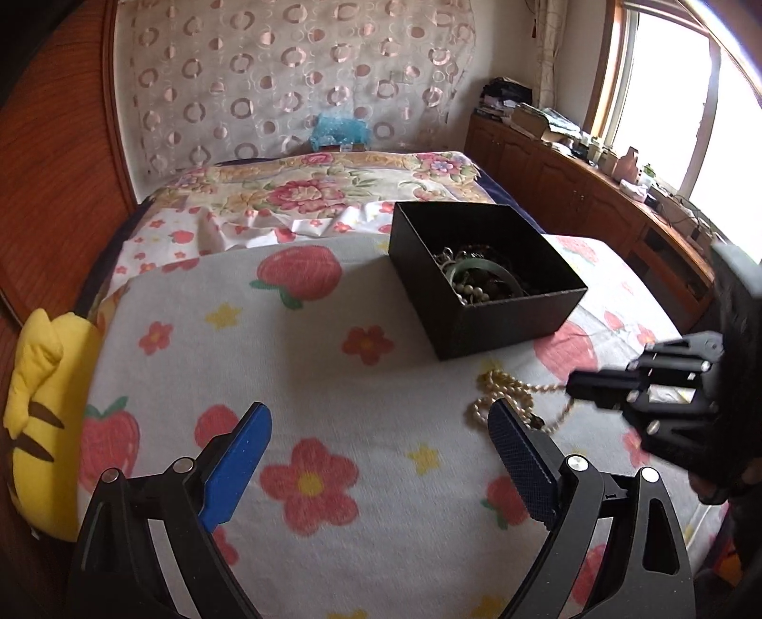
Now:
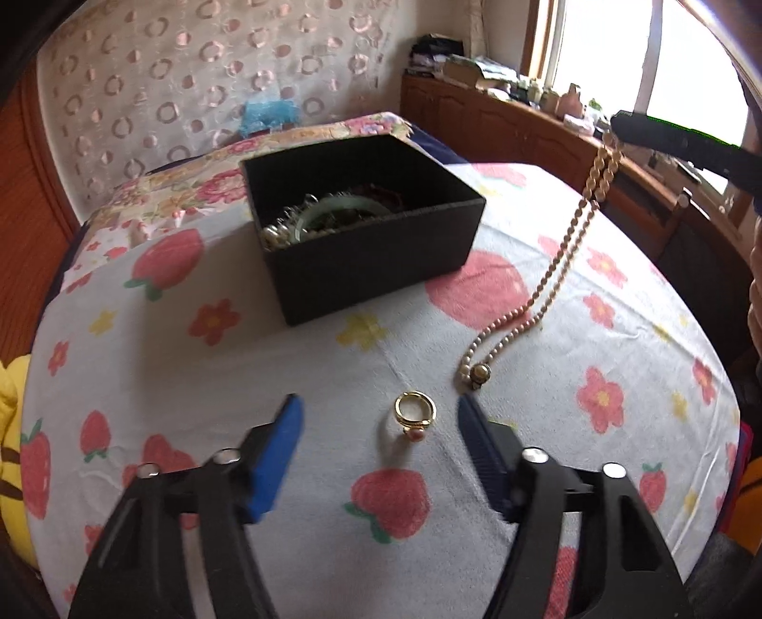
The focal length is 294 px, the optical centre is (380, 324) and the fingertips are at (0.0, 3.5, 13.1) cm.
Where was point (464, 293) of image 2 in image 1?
[557, 354]
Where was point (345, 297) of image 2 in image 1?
[485, 345]
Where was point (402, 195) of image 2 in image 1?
[512, 262]
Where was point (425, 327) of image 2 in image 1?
[534, 376]
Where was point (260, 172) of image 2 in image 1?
[415, 220]
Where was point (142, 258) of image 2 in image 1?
[267, 262]
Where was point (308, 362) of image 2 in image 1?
[456, 392]
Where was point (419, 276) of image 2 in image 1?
[530, 336]
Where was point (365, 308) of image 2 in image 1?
[494, 355]
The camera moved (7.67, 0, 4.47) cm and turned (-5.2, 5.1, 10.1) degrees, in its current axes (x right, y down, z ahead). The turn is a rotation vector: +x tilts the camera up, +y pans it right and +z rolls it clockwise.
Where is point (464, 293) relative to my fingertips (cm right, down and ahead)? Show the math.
Same point in image 1: (557, 354)
Lens distortion: too large to triangulate
Estimated depth ≈ 18.4 cm
Right of the camera ≈ 5.4 cm
Down from the camera ≈ -2.0 cm
Offset = (right, down, depth) - fingertips = (5.4, -2.0, 18.4) - (0.0, 3.5, 13.1) = (5.4, -5.5, 5.3) cm
Between the fingers? no
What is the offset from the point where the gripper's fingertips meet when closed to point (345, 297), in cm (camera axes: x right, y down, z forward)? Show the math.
Same point in image 1: (485, 345)
Lens distortion: small
Without the rotation = (485, 345) rotated by (5.2, -5.1, -10.1) degrees = (456, 302)
Parallax in x = 456 - 345 = 111 px
Pixels from centre = 456 - 380 = 76 px
Depth = (focal length * move right - pixels from centre * move ahead) / parallax = (294 * 7.67 - 76 * 4.47) / 111 = (2254.98 - 339.72) / 111 = 1915.26 / 111 = 17.3 cm
Right of the camera = (x - centre x) * depth / focal length = (345 - 380) * 17.3 / 294 = -2.1 cm
Down from the camera = (y - centre y) * depth / focal length = (297 - 324) * 17.3 / 294 = -1.6 cm
Offset = (right, down, depth) - fingertips = (-2.1, -1.6, 17.3) - (0.0, 3.5, 13.1) = (-2.1, -5.1, 4.2) cm
Between the fingers? no
